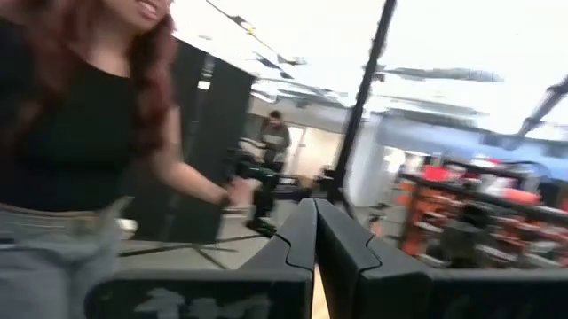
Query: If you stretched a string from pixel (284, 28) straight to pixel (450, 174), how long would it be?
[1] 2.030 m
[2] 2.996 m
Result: [2]
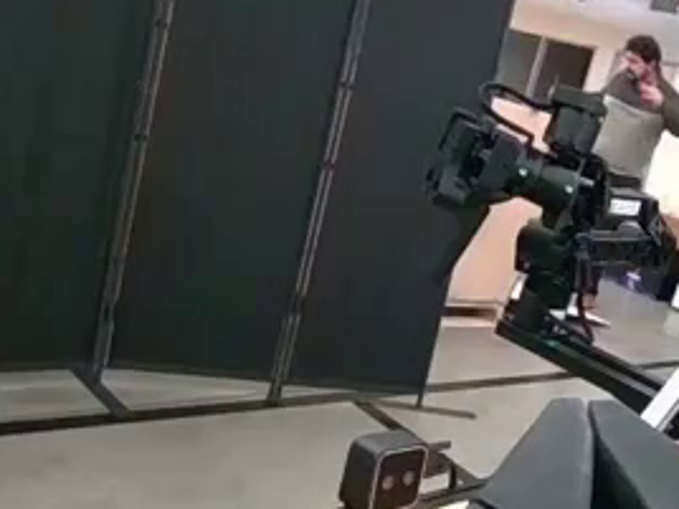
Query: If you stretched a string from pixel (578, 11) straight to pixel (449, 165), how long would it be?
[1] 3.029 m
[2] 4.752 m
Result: [2]
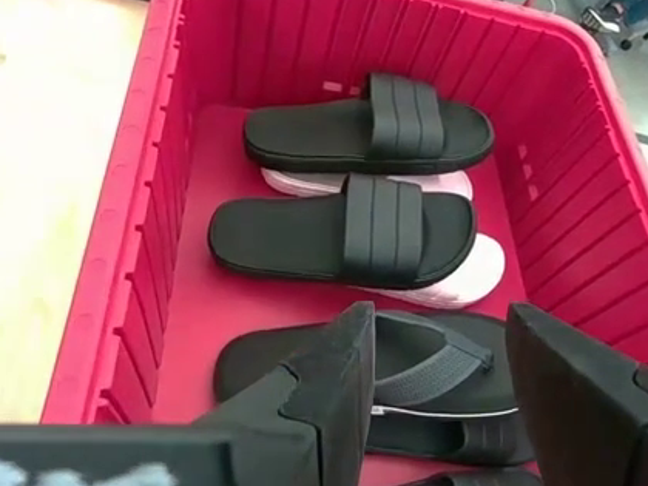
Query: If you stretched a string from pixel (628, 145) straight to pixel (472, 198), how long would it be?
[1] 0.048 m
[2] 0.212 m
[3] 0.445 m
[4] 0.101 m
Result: [2]
